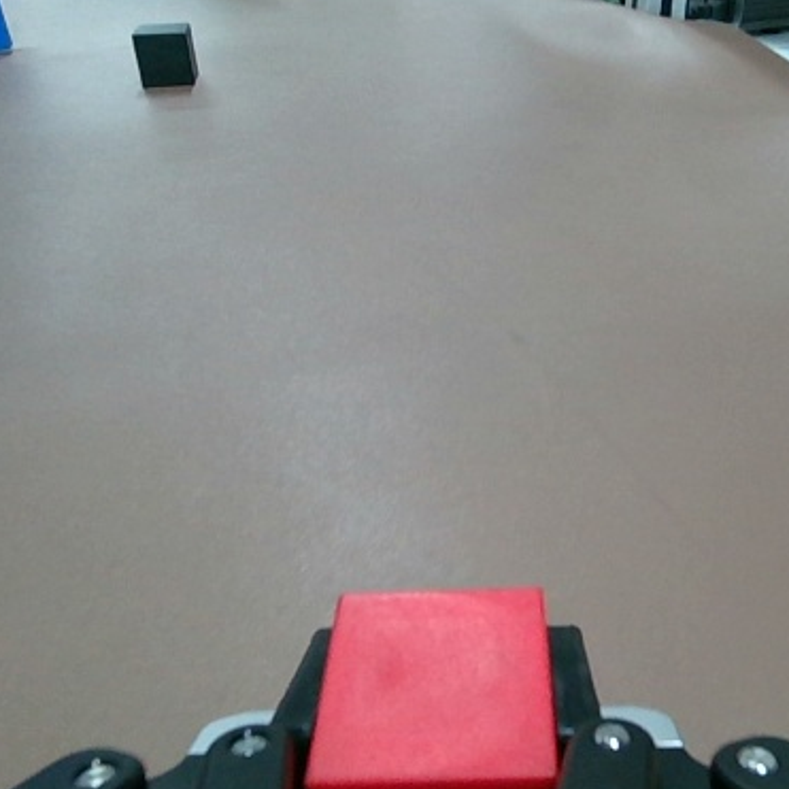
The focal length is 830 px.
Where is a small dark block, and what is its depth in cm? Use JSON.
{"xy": [164, 47], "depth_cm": 55.3}
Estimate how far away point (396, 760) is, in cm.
10.9
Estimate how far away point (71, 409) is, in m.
0.250
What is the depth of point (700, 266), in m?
0.336
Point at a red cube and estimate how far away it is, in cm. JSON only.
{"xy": [434, 756], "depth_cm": 10.9}
